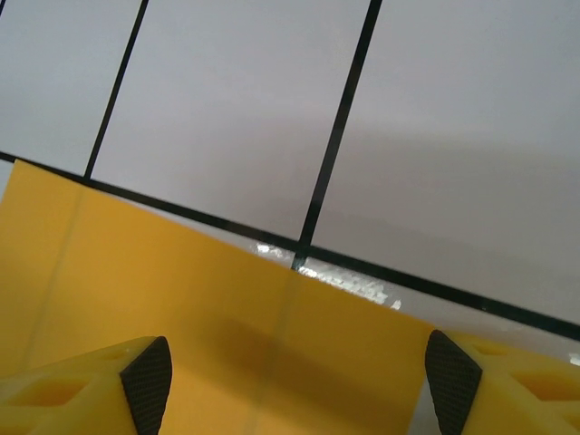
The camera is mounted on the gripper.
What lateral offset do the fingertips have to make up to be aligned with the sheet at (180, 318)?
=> Left 4.0 centimetres.
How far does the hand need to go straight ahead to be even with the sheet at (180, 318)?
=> Approx. 2.7 centimetres.
